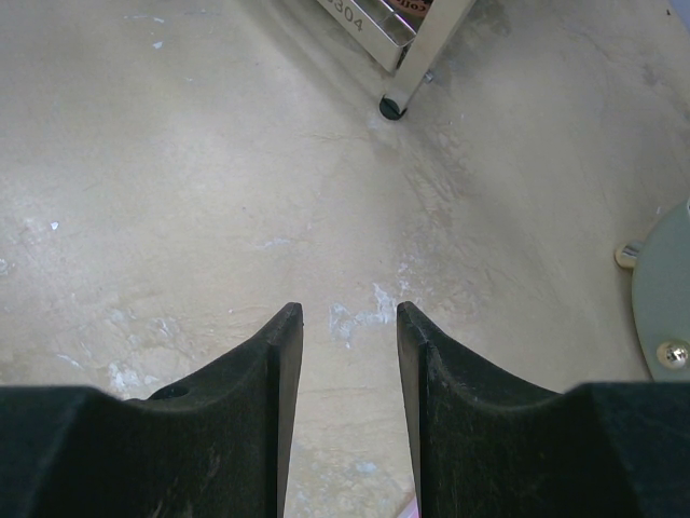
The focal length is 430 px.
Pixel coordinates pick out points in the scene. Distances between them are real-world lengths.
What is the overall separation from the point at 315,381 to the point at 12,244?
9.68 inches

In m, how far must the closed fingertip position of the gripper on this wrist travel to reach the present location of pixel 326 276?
0.19

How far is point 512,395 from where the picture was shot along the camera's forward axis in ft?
0.23

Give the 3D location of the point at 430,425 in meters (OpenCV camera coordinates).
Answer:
(0.016, 0.033, 0.086)

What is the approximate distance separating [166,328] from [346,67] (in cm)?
26.1

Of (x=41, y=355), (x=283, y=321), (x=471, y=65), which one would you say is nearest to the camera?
(x=283, y=321)

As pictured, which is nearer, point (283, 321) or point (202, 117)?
point (283, 321)

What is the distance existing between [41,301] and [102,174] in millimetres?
104

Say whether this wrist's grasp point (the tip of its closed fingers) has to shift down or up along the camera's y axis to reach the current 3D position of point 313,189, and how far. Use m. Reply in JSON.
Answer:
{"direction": "up", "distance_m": 0.077}

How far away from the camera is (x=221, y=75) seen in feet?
1.14

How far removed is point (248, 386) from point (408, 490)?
0.985 ft

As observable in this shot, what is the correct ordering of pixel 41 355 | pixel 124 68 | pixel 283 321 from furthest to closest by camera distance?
1. pixel 124 68
2. pixel 41 355
3. pixel 283 321

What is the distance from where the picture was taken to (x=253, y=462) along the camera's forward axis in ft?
0.25

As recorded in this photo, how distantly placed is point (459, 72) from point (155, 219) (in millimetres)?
290

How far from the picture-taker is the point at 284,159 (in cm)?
34.6

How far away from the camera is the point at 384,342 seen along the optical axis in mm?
340

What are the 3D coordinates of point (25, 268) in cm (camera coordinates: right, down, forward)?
(-24.0, 0.3, 30.6)

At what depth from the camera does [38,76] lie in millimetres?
324

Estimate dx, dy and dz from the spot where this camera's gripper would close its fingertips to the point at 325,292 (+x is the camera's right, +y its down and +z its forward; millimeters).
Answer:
(-20, 7, 188)

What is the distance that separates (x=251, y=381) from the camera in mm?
81

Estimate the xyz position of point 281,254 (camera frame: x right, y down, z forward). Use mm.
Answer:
(-56, -8, 336)

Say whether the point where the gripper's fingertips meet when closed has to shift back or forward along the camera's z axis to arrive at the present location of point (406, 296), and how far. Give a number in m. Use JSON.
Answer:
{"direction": "forward", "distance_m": 0.198}

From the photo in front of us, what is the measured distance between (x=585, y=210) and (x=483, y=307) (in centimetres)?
13.6

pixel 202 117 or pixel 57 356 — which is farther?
pixel 202 117

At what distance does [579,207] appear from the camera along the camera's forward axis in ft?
1.25

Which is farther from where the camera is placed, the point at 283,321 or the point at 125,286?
the point at 125,286

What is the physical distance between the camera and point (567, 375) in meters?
0.36
